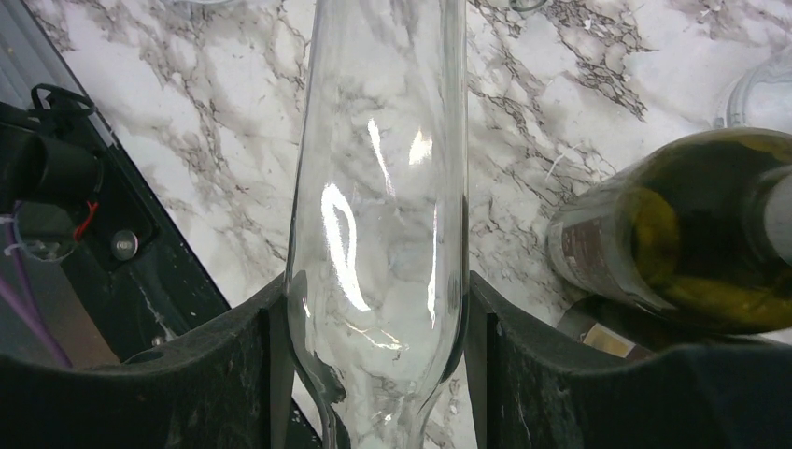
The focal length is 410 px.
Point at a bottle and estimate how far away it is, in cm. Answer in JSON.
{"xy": [669, 240], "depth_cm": 13.5}
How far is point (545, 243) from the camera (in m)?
0.328
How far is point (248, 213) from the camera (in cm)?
37.9
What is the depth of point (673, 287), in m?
0.140
